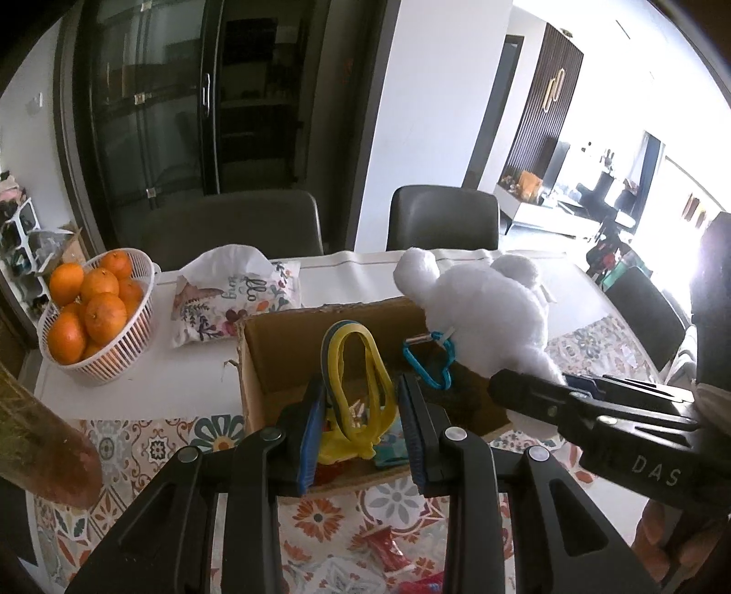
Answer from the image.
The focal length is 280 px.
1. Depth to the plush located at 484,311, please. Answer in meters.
About 0.132 m.
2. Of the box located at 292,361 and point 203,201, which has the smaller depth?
Looks like the box located at 292,361.
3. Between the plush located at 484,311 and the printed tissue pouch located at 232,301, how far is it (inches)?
They're about 13.0 in apart.
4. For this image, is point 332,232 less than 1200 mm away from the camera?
no
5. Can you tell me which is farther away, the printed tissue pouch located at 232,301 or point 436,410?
It's the printed tissue pouch located at 232,301.
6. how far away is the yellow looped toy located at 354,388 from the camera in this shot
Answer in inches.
Looks like 12.8 in.
